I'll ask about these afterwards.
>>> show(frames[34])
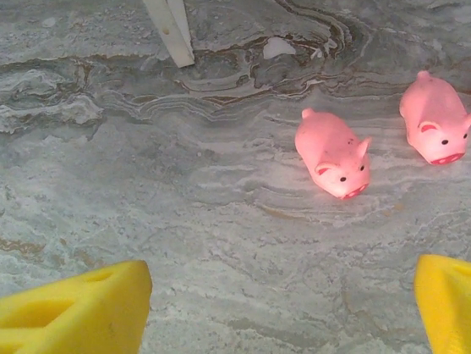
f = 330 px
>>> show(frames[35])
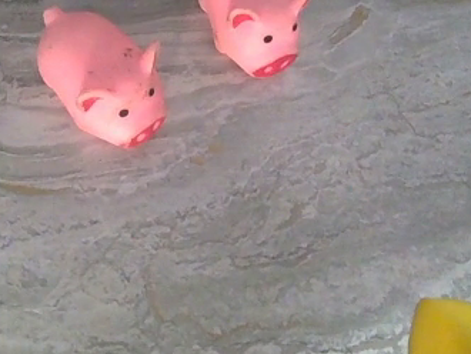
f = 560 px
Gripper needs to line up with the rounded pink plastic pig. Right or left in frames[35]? Left
